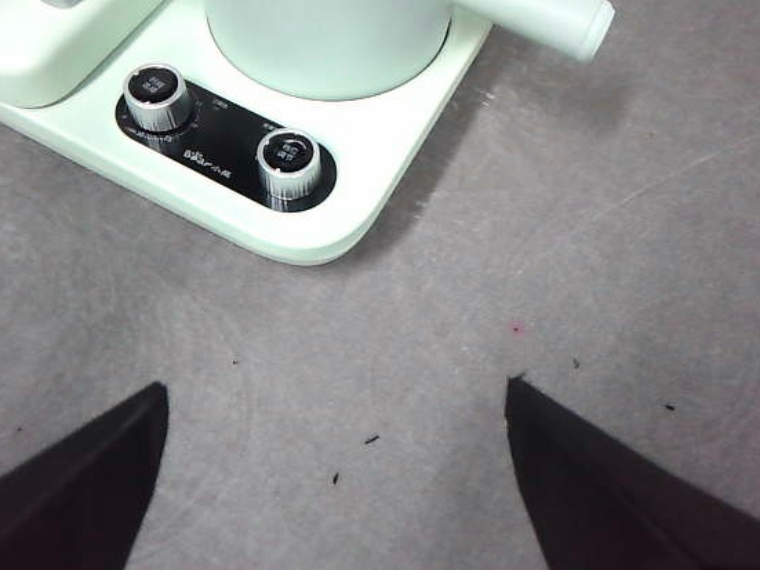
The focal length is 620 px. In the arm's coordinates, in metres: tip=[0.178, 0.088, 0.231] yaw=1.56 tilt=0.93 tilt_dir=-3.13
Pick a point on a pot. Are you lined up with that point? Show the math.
Pot: pixel (320, 20)
Where the gripper would land if lowered straight down: (344, 544)
Gap right in the picture ≈ -0.012 m
Gap up in the picture ≈ 0.223 m
Picture right, in the arm's axes = (cos(yaw), sin(yaw)) = (cos(1.56), sin(1.56)) = (0.011, 1.000)
Picture up, in the arm's axes = (-sin(yaw), cos(yaw)) = (-1.000, 0.011)
Move = gap right × picture right + gap up × picture up = -0.012 × (0.011, 1.000) + 0.223 × (-1.000, 0.011) = (-0.223, -0.010) m
Target = tip + move = (0.178, 0.088) + (-0.223, -0.010) = (-0.045, 0.078) m
Distance to move = √((-0.223)² + (-0.010)²) = 0.223 m
Lined up (within 0.02 m)? 0.223 ≥ 0.02, so no
